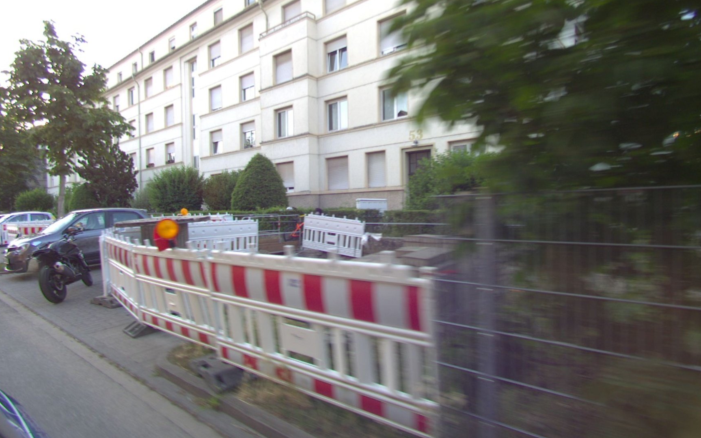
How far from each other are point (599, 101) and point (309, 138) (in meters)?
20.3

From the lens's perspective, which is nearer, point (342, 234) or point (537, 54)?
point (537, 54)

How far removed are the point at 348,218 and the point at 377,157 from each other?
28.1 ft

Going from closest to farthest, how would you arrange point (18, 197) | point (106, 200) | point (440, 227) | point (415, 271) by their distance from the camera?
point (415, 271), point (440, 227), point (106, 200), point (18, 197)

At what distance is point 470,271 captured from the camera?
415cm

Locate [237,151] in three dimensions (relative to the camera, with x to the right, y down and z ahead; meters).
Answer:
(-7.43, -4.36, 26.42)

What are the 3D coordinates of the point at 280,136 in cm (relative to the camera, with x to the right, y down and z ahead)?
(-412, -476, 2371)

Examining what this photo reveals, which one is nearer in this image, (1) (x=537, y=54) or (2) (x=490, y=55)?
(2) (x=490, y=55)

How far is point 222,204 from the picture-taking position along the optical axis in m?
21.7

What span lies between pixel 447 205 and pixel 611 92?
9152 millimetres

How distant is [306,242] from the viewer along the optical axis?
39.3 feet

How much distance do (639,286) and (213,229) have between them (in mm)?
8699

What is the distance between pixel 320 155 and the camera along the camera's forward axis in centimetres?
2165

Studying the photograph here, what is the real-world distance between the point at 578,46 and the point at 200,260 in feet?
30.6

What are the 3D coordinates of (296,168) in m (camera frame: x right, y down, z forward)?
(-2.97, -2.64, 21.88)

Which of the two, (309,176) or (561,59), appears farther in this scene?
(309,176)

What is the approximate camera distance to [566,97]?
168cm

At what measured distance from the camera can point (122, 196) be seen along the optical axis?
3295 cm

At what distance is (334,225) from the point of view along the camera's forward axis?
11402 mm

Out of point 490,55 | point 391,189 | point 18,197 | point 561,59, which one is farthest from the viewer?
point 18,197

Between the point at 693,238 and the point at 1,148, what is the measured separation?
94.2 feet

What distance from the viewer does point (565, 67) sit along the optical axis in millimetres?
1604

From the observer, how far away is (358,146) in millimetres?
19927
